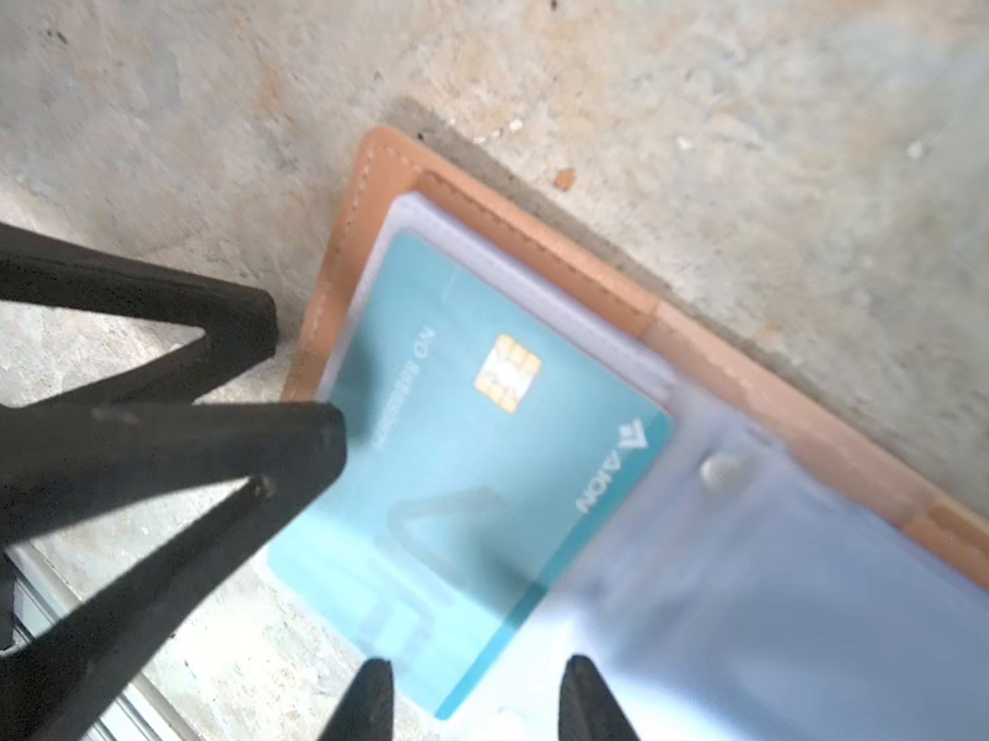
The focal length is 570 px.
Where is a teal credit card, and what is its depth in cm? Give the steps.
Position in the image: (503, 438)
Edge pixels: (329, 398), (562, 573)
Size in pixels = sqrt((562 - 329)^2 + (573 - 398)^2) = 291 px
Physical size: about 5.5 cm
Distance from the camera = focal length * physical size / size in pixels = 570 * 5.5 / 291 = 10.8 cm
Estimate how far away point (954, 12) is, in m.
0.068
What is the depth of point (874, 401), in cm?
8.1
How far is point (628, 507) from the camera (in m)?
0.099
